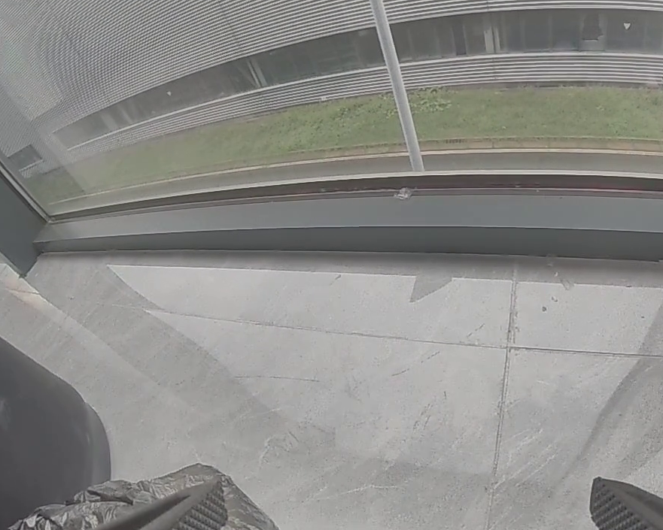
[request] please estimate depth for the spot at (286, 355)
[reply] about 17.9 inches
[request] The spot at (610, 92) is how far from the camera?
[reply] about 12.4 inches
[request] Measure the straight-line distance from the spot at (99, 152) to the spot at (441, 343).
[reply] about 27.8 inches
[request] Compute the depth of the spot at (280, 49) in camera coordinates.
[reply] about 17.1 inches
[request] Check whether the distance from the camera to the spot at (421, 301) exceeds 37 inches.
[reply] nope
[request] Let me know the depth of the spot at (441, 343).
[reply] about 15.5 inches
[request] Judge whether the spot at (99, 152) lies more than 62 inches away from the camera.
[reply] nope
